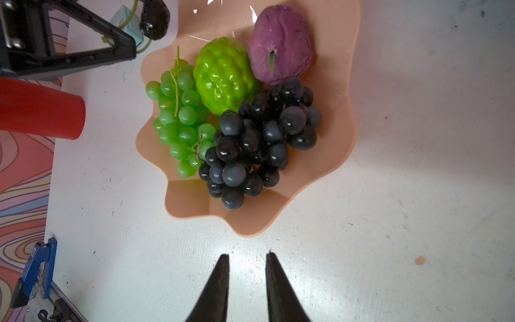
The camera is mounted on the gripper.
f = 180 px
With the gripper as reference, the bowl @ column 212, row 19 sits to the left.
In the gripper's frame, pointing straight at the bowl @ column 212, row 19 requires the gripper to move up.
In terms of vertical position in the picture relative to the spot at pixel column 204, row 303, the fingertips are further up.
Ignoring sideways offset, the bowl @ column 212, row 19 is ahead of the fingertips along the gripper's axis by 19.3 centimeters.
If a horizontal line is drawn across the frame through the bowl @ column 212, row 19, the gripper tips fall below it.
